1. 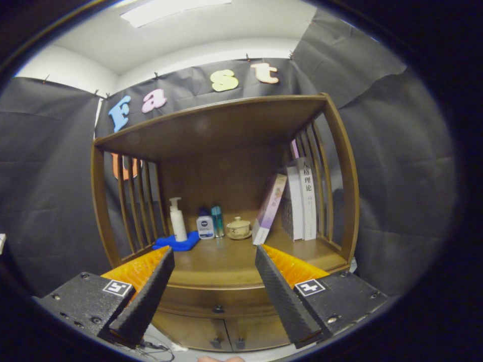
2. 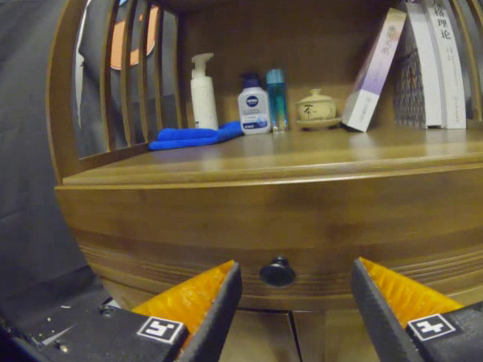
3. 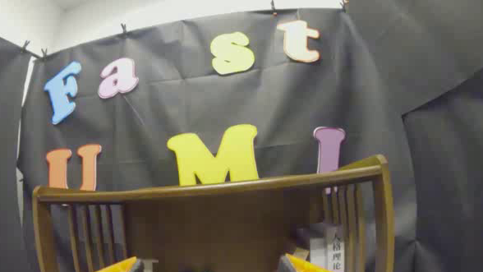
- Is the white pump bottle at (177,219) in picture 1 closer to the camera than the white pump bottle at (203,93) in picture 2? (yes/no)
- No.
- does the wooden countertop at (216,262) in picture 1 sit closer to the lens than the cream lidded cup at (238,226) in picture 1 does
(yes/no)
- Yes.
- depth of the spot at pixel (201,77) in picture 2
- 441 mm.
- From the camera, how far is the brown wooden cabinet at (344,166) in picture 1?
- 268 mm.
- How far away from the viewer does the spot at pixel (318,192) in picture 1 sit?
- 422 mm.
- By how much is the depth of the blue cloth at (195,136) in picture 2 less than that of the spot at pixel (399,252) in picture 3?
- 385 mm.
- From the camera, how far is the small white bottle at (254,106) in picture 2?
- 457 mm.
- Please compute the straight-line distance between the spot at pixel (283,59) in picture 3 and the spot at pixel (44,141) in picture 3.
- 1242 mm.
